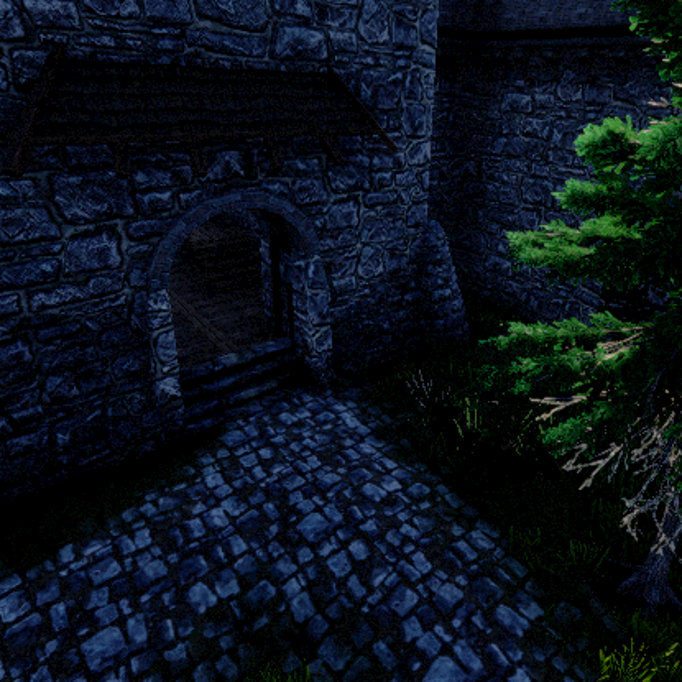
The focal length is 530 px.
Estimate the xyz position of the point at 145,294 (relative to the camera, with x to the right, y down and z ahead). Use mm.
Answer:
(-3250, -845, 9434)

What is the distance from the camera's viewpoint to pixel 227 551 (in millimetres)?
7971

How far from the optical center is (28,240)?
818 cm

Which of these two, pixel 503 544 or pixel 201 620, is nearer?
pixel 201 620

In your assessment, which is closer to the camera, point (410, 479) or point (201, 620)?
point (201, 620)

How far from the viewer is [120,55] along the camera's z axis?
7774mm

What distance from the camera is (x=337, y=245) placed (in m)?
11.3

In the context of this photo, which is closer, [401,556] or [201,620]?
[201,620]

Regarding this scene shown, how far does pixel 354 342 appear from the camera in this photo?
40.6 ft

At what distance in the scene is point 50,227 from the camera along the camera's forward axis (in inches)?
325

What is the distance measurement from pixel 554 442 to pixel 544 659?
133 inches

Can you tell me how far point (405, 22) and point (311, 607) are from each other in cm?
1039

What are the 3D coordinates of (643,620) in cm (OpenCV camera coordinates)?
(379, 345, 650)

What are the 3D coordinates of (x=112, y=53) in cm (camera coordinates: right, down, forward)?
(-326, -421, 772)

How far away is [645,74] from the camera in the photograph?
1102 centimetres

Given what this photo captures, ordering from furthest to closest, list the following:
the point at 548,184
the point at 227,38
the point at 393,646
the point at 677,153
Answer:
the point at 548,184, the point at 227,38, the point at 393,646, the point at 677,153

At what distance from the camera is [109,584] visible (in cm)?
756

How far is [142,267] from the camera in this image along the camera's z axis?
921cm

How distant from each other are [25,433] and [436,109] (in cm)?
1281

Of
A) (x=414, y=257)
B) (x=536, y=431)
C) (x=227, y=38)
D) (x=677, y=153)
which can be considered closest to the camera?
(x=677, y=153)

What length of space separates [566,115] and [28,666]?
1484cm

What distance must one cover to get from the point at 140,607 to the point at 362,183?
26.7 ft

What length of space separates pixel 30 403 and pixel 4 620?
9.88 feet
